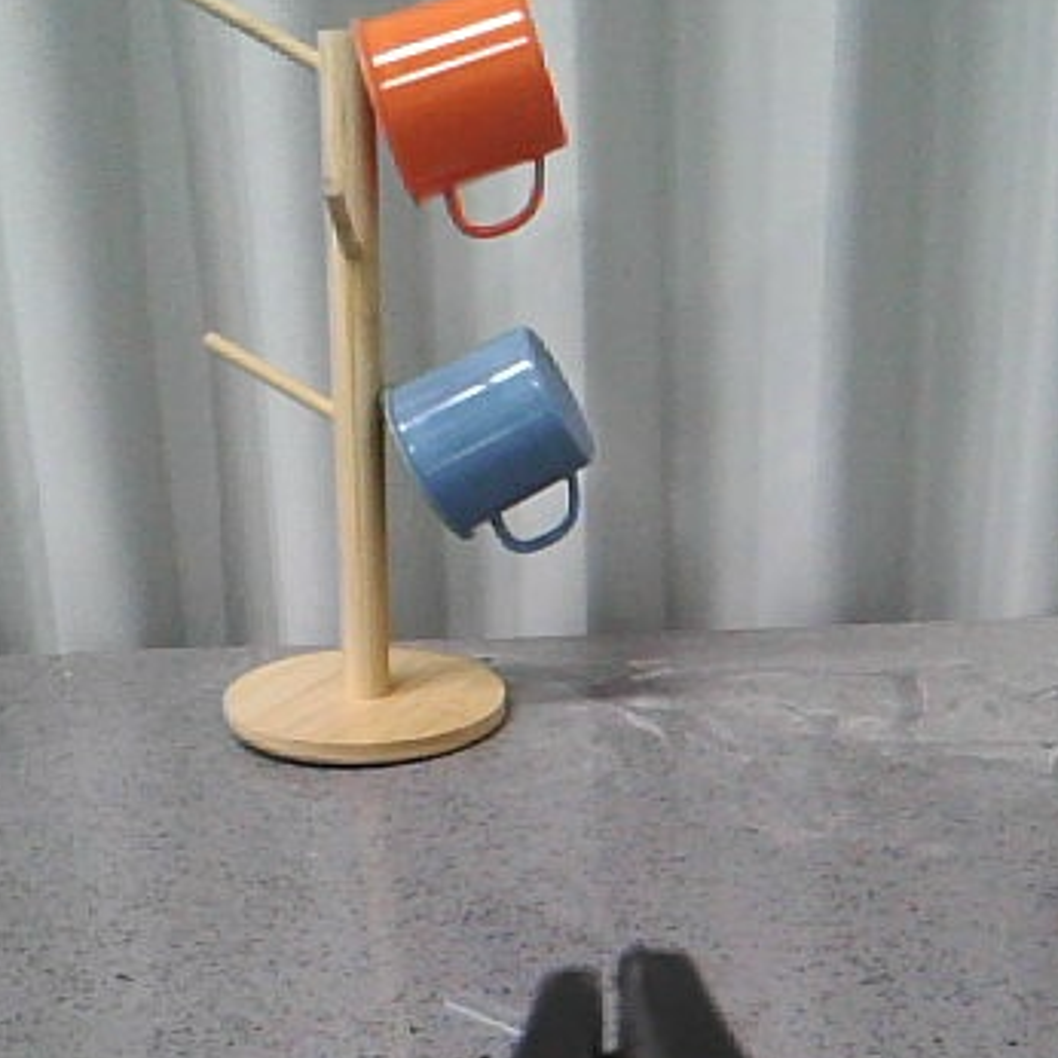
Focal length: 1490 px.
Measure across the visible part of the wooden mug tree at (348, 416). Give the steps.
Real span ~ 27.4 cm
Opposite edges: (325, 33), (369, 762)
Span in pixels = sqrt((369 - 325)**2 + (762 - 33)**2) = 730 px
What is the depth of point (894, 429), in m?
0.79
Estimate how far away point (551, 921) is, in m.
0.48
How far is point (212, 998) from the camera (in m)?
0.44
